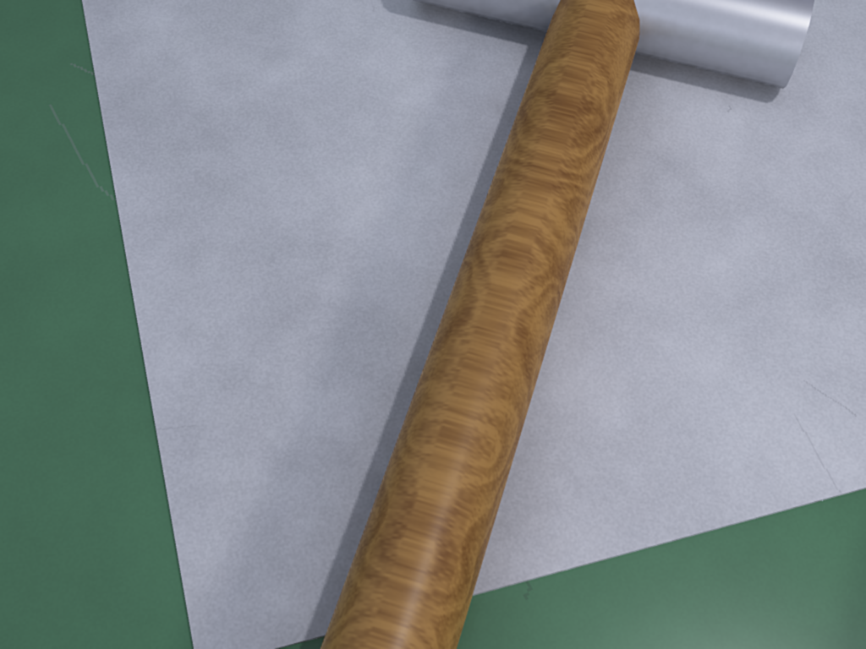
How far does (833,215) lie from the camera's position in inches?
11.45

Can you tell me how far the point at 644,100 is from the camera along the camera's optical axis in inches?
12.24

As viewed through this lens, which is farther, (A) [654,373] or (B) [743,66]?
(B) [743,66]

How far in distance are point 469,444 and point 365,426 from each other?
0.037 metres

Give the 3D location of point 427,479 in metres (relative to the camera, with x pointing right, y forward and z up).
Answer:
(-0.001, 0.219, -0.031)

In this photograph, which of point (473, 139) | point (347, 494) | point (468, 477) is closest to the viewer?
point (468, 477)

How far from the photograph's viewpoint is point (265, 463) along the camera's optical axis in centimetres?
24.7

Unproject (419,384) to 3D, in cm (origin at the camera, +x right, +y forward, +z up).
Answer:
(-0.3, 23.9, -1.3)

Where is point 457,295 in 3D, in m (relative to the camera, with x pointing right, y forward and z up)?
(0.006, 0.248, 0.007)

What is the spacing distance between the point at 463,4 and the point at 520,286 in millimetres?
110

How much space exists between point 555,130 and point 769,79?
0.248ft

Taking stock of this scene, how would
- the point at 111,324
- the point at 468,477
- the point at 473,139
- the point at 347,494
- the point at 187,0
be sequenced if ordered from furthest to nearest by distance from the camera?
the point at 187,0
the point at 473,139
the point at 111,324
the point at 347,494
the point at 468,477

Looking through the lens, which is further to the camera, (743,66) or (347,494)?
(743,66)

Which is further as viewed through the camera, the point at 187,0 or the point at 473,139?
the point at 187,0

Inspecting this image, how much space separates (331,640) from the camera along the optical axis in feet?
0.675

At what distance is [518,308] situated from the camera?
0.242m

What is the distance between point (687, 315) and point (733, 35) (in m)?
0.082

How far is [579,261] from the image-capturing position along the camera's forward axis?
0.280 meters

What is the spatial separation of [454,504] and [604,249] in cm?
9.4

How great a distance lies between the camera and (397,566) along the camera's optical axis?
0.685 feet

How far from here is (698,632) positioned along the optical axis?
0.756 feet

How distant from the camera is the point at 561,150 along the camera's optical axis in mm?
266

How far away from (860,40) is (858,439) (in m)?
0.135
